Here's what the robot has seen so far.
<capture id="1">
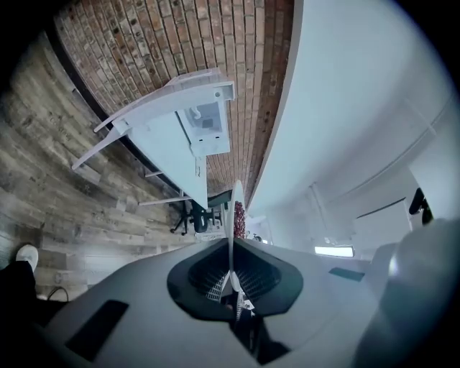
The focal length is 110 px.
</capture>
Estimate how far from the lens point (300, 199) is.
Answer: 2671 millimeters
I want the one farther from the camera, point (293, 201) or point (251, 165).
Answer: Point (293, 201)
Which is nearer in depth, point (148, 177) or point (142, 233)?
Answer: Point (142, 233)
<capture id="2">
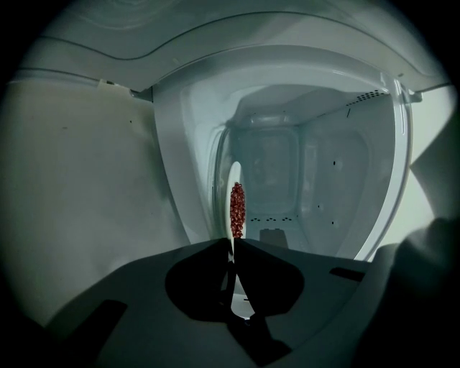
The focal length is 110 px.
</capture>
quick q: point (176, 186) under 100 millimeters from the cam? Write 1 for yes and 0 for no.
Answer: 1
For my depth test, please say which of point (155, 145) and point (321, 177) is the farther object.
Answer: Point (321, 177)
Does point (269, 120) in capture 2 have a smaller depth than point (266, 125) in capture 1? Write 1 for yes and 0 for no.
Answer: 1
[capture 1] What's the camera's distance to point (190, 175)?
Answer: 604 millimeters
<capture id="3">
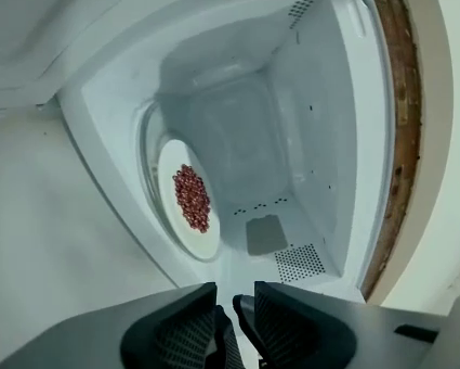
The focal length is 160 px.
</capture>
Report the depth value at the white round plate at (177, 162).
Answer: 189 millimeters
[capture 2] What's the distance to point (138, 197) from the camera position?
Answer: 75 millimeters
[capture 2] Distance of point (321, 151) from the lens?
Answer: 180 millimeters
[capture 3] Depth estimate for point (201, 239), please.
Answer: 195 millimeters
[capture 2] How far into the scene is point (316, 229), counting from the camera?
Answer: 208 millimeters
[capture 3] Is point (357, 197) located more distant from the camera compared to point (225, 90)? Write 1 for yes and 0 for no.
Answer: 0
